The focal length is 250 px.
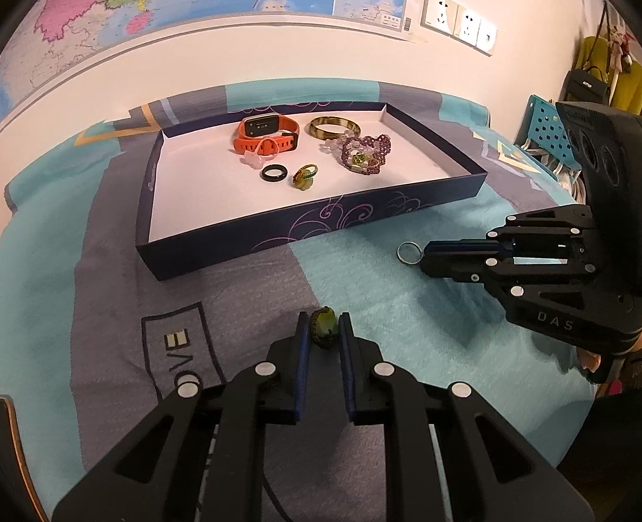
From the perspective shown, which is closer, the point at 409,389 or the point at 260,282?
the point at 409,389

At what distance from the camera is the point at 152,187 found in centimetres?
15.7

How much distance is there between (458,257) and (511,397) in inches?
3.85

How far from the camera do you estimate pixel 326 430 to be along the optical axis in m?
0.097

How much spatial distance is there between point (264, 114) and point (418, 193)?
0.611ft

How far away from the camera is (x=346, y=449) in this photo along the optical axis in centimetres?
9.2

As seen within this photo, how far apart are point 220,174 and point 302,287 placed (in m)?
0.135

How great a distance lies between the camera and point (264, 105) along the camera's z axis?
12.16 inches

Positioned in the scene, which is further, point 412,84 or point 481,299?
point 412,84

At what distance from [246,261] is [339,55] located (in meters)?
0.368

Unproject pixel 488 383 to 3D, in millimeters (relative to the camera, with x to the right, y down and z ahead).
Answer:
(98, 73, 112)

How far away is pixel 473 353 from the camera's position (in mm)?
125

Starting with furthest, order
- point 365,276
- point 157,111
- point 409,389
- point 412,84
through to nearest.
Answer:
point 412,84, point 157,111, point 365,276, point 409,389

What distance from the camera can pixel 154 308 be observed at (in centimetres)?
12.3

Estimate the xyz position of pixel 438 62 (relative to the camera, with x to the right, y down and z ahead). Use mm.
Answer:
(240, -403, 355)

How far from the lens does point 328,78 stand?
0.326 metres

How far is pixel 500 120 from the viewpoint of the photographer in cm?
53.9

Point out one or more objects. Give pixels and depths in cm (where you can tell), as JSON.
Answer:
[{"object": "green-stone ring", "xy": [323, 326]}, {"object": "navy tray", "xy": [278, 235], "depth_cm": 15.2}, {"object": "orange watch", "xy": [265, 133]}, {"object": "blanket", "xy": [402, 321], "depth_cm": 13.7}]
